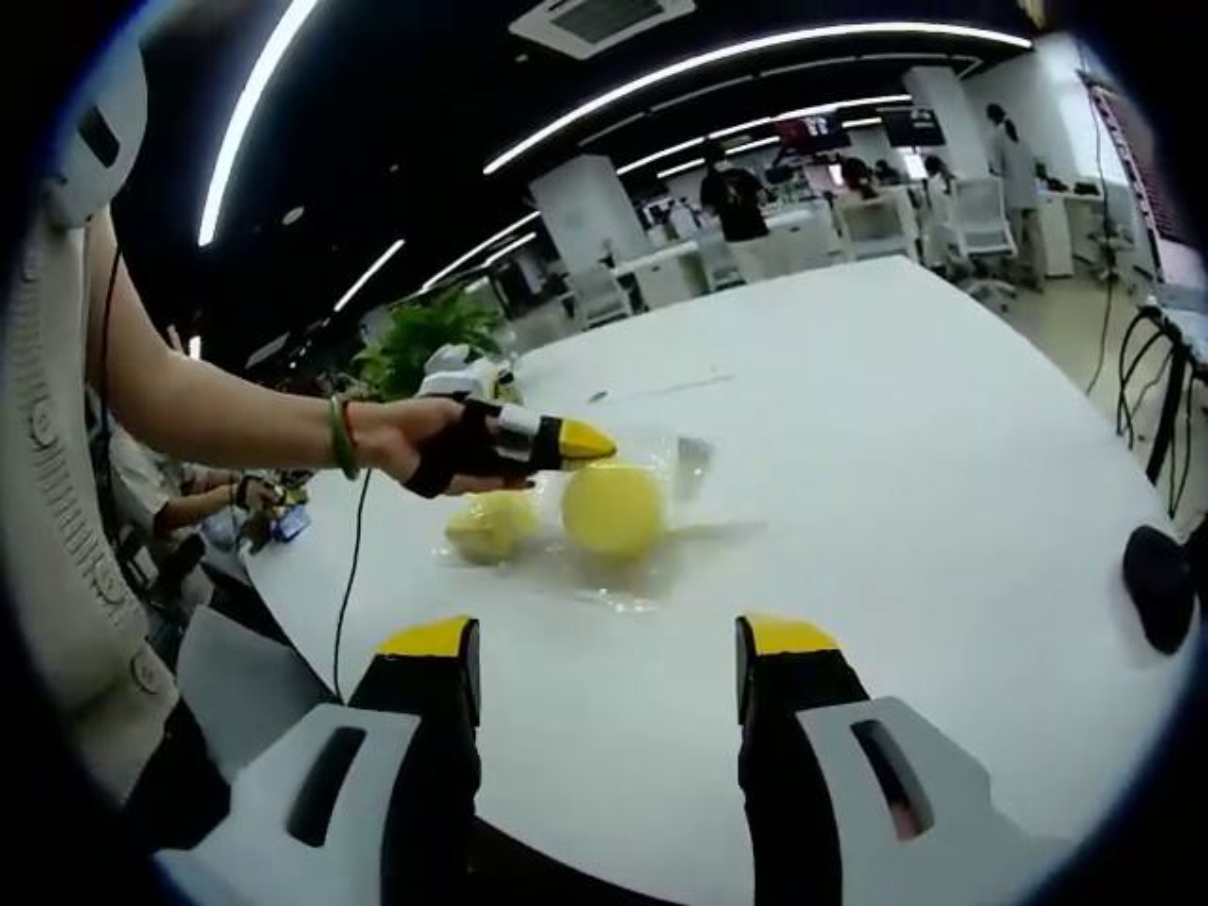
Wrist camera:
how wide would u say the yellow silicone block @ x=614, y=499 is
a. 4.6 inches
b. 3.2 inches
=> b
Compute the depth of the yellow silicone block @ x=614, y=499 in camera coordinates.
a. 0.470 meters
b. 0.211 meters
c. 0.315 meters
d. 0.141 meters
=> c
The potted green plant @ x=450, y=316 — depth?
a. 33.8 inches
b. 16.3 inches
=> a
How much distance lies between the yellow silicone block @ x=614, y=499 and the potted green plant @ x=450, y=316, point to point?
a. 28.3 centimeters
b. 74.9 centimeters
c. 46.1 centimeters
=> b
